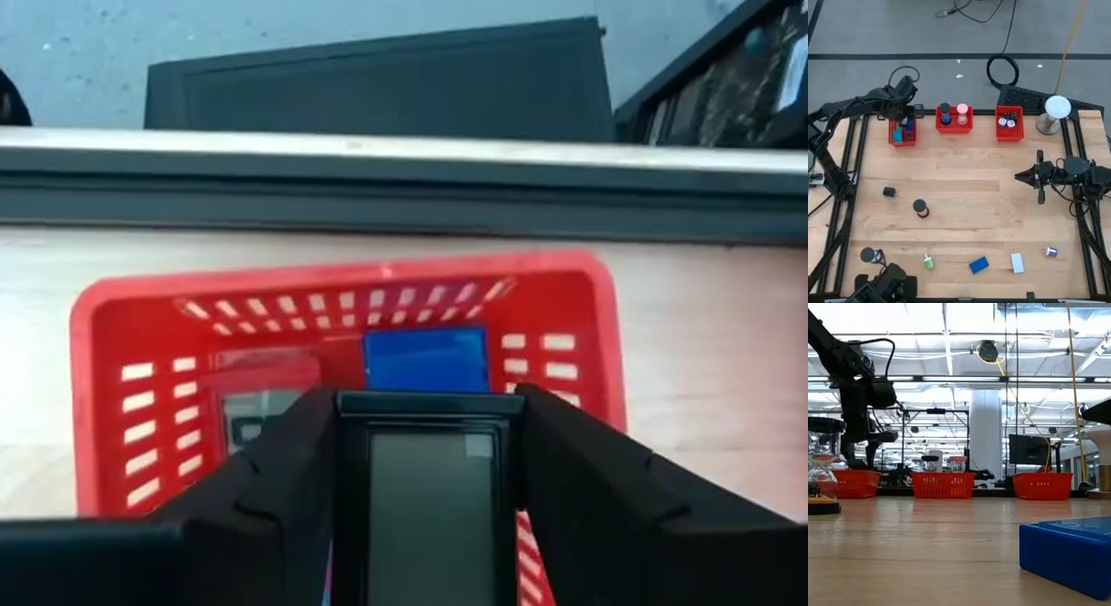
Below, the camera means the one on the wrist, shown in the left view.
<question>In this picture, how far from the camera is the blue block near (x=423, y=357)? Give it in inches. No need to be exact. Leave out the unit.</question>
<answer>6</answer>
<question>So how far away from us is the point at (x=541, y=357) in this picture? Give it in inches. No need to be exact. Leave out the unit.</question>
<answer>5</answer>
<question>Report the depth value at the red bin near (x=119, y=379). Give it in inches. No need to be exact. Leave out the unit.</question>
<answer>5</answer>
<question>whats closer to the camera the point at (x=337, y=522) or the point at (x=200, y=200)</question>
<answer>point at (x=337, y=522)</answer>
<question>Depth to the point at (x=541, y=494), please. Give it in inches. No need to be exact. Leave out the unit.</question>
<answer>4</answer>
